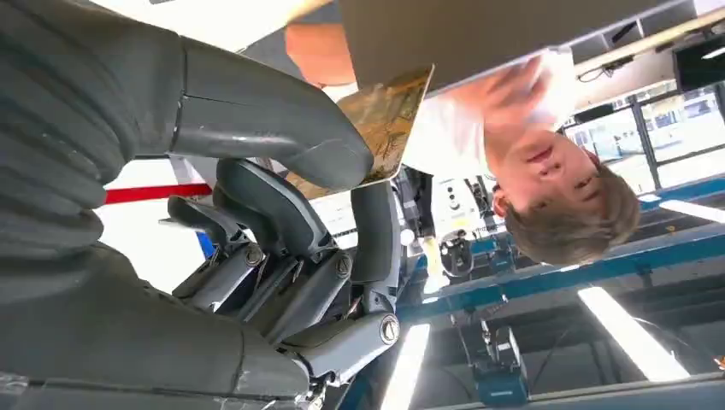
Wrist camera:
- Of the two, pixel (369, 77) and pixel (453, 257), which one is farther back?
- Pixel (453, 257).
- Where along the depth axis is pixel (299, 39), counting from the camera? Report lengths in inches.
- 22.5 in.
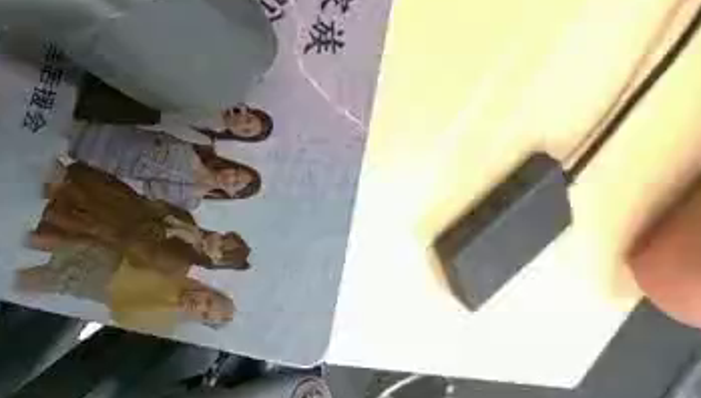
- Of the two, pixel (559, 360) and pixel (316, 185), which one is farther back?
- Pixel (559, 360).
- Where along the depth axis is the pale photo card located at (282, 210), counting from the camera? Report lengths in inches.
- 4.7 in.
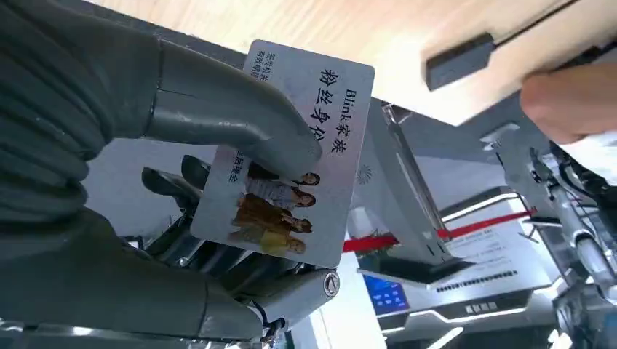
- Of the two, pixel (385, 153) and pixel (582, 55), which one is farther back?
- Pixel (385, 153).
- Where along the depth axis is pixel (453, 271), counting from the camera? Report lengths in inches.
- 51.6 in.
